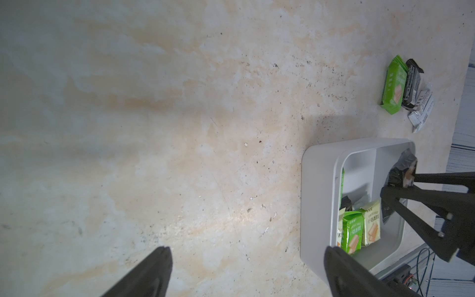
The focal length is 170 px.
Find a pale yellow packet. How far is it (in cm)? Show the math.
Location: (370, 210)
Endpoints: (368, 203), (370, 243)
Apparent span = √((370 - 368)² + (243 - 203)²) = 40 px
Actual span ≈ 6.8 cm
Depth = focal length · actual span / apparent span = 170 · 6.8 / 40 = 28.9 cm
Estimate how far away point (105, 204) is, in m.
0.145
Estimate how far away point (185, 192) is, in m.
0.173
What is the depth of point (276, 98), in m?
0.204
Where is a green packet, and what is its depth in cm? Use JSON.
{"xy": [398, 69], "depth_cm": 28.1}
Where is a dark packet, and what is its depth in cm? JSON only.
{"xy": [401, 175], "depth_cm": 20.6}
